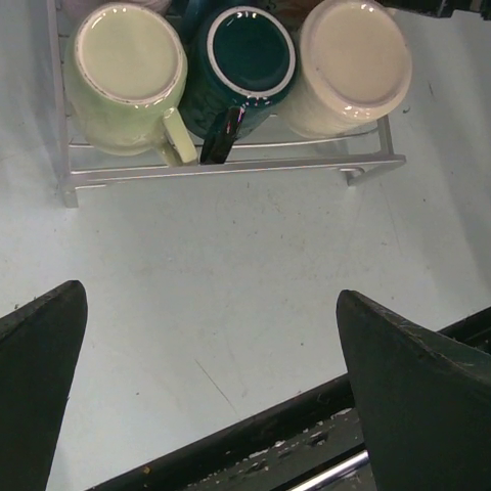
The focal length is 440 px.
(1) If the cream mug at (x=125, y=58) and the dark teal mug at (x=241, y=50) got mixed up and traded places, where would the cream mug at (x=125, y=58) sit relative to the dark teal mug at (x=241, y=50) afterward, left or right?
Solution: Right
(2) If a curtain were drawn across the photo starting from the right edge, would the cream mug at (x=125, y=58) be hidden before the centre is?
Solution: No
